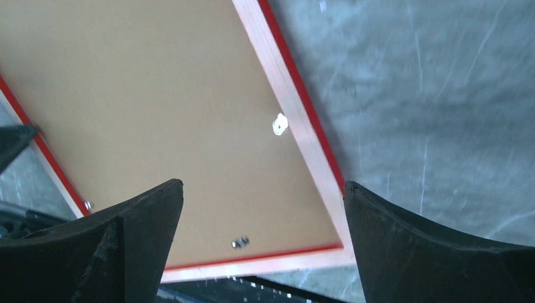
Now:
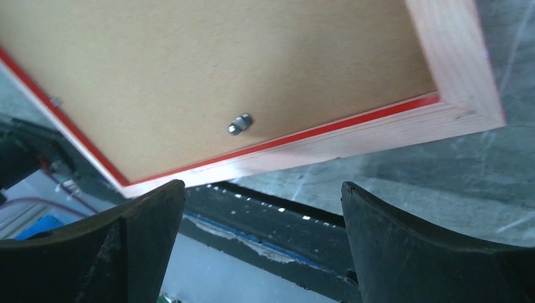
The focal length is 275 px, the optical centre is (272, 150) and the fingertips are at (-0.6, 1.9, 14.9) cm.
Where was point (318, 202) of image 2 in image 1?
[319, 288]
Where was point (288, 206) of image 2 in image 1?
[294, 292]
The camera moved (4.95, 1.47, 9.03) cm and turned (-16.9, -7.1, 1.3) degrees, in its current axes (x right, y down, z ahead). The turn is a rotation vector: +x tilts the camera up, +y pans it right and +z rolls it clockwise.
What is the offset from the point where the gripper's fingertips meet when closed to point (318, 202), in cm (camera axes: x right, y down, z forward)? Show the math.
Same point in image 1: (319, 288)
Lens distortion: small
Without the rotation = (319, 288) rotated by (16.9, 7.1, -1.3) degrees = (351, 198)
Shift in x = 351 − 318 = 33 px
Pixels from centre = 351 − 272 = 79 px
Depth = (focal length × move right − pixels from centre × move ahead) / shift = (275 × 4.95 − 79 × 9.03) / 33 = (1361.25 − 713.37) / 33 = 647.88 / 33 = 19.6 cm
Right of the camera = (x − centre x) × depth / focal length = (318 − 272) × 19.6 / 275 = 3.3 cm
Down from the camera = (y − centre y) × depth / focal length = (202 − 150) × 19.6 / 275 = 3.7 cm
From the fingertips = (right, down, depth) − fingertips = (3.3, 3.7, 19.6) − (-0.6, 1.9, 14.9) = (3.9, 1.8, 4.7) cm
Between the fingers? no
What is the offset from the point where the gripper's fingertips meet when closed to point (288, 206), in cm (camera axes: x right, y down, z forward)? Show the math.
Same point in image 1: (294, 292)
Lens distortion: small
Without the rotation = (294, 292) rotated by (16.9, 7.1, -1.3) degrees = (327, 201)
Shift in x = 327 − 288 = 39 px
Pixels from centre = 327 − 272 = 55 px
Depth = (focal length × move right − pixels from centre × move ahead) / shift = (275 × 4.95 − 55 × 9.03) / 39 = (1361.25 − 496.65) / 39 = 864.6 / 39 = 22.2 cm
Right of the camera = (x − centre x) × depth / focal length = (288 − 272) × 22.2 / 275 = 1.3 cm
Down from the camera = (y − centre y) × depth / focal length = (206 − 150) × 22.2 / 275 = 4.5 cm
From the fingertips = (right, down, depth) − fingertips = (1.3, 4.5, 22.2) − (-0.6, 1.9, 14.9) = (1.9, 2.6, 7.3) cm
Between the fingers? no
